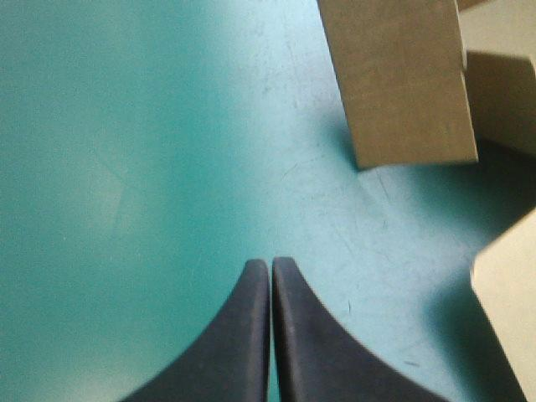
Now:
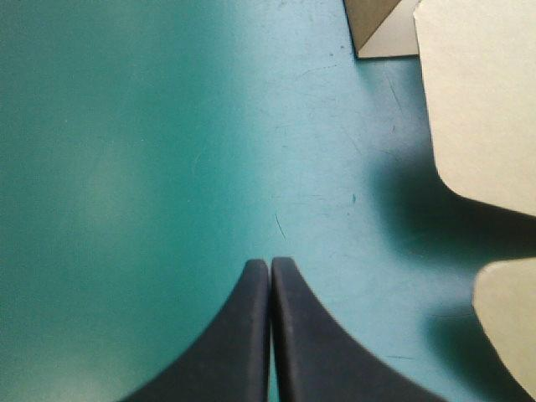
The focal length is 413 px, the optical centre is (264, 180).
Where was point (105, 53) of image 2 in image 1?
[97, 161]
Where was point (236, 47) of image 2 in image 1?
[224, 143]
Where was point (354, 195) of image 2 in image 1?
[350, 304]
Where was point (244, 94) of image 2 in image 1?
[235, 196]
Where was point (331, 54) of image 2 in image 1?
[317, 145]
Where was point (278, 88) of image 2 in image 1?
[268, 187]
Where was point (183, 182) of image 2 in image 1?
[183, 303]
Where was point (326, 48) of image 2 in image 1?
[312, 137]
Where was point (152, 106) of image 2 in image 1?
[147, 218]
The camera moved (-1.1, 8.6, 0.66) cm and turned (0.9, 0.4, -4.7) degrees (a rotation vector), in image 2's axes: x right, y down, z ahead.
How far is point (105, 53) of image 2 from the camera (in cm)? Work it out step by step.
In image 1: (97, 161)
Lens distortion: small
With the camera's turn undone = (97, 161) rotated by (-0.9, -0.4, 4.7) degrees = (96, 154)
Disparity in y = 154 - 53 = 101 px
Pixels from centre = 154 - 180 = -26 px
Depth = (focal length · move down - pixels from centre · move ahead) / disparity = (413 · 8.6 - (-26) · 0.66) / 101 = (3551.8 - (-17.16)) / 101 = 3568.96 / 101 = 35.3 cm
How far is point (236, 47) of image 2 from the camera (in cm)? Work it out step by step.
In image 1: (224, 143)
Lens distortion: small
With the camera's turn undone = (224, 143) rotated by (-0.9, -0.4, 4.7) degrees = (224, 146)
Disparity in y = 146 - 47 = 99 px
Pixels from centre = 146 - 180 = -34 px
Depth = (focal length · move down - pixels from centre · move ahead) / disparity = (413 · 8.6 - (-34) · 0.66) / 99 = (3551.8 - (-22.44)) / 99 = 3574.24 / 99 = 36.1 cm
